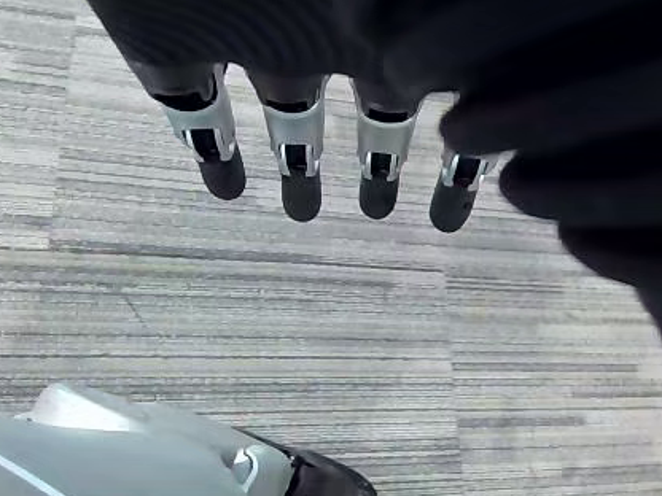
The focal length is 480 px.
Which has the larger distance to the camera, pixel 529,204 or pixel 301,277? Pixel 301,277 is the more distant one.
Not the pixel distance, the real one: how far is pixel 371,77 from pixel 132,112? approx 61.7 centimetres
Which of pixel 349,425 and pixel 371,77 is at the greater distance from the camera? Farther: pixel 349,425
i need the depth for pixel 234,3 Roughly 7.9 centimetres.
distance pixel 301,277 and pixel 234,3 51.8 centimetres
Is pixel 183,275 more than 100 centimetres from where the picture was taken? no
